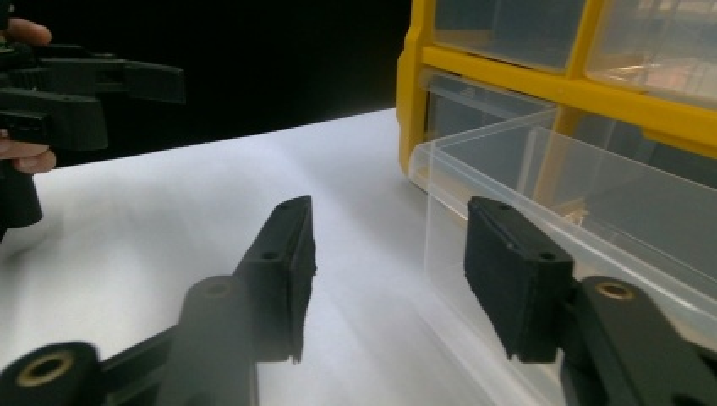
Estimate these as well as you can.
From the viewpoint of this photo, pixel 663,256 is 0.17 m away.
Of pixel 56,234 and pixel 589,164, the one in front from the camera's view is pixel 589,164.
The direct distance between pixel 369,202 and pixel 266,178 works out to 0.11 m.
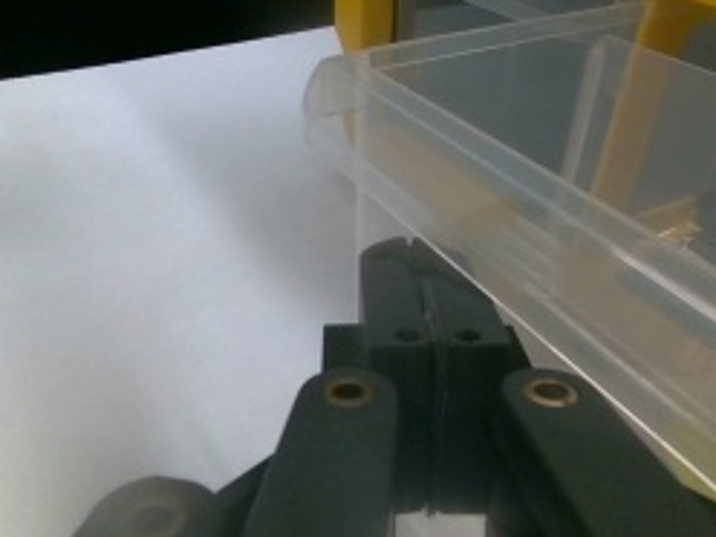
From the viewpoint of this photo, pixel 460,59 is 0.10 m away.
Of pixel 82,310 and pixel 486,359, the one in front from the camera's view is pixel 486,359.
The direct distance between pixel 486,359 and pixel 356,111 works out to 0.04 m.
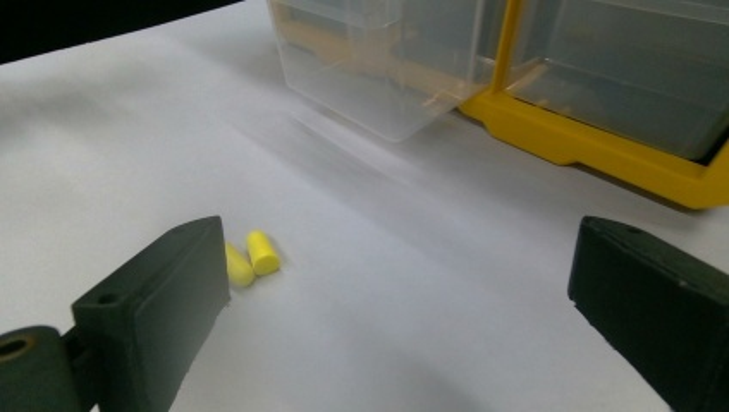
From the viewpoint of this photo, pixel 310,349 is 0.15 m away.
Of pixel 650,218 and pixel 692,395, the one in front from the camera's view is pixel 692,395.
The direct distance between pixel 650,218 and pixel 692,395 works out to 0.16 m.
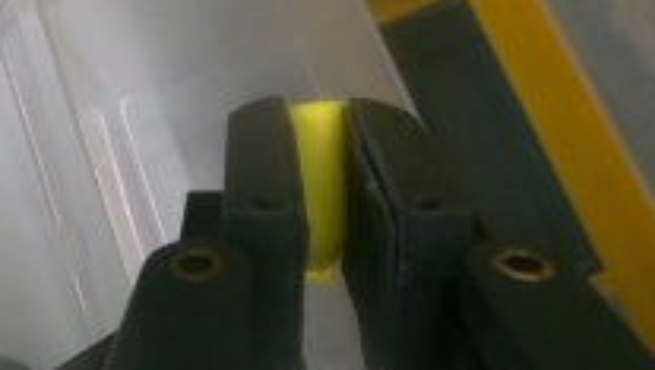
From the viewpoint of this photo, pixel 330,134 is 0.10 m away.
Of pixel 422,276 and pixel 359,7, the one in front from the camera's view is pixel 422,276.
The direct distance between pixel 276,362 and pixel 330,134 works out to 0.03 m.
